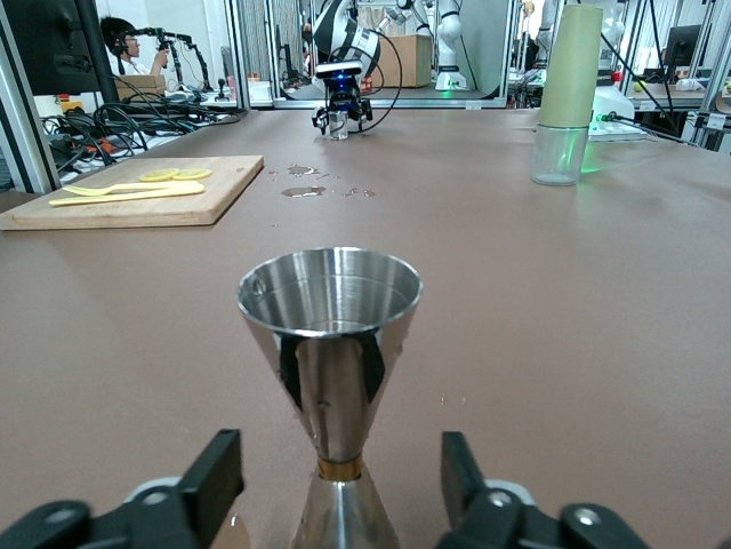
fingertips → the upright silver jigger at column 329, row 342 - 3.3 inches
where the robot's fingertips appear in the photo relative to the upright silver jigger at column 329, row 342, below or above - below
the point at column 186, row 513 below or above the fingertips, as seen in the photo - below
